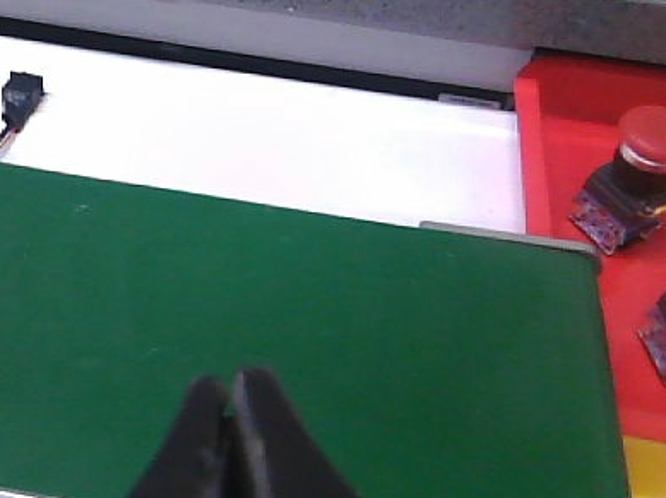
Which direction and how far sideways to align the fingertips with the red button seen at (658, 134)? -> 20.2 cm to the right to line up with the red button seen at (658, 134).
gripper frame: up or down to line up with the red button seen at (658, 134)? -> In the tool frame, the vertical direction toward the red button seen at (658, 134) is down.
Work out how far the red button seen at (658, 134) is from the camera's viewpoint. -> It's 40.6 cm away.
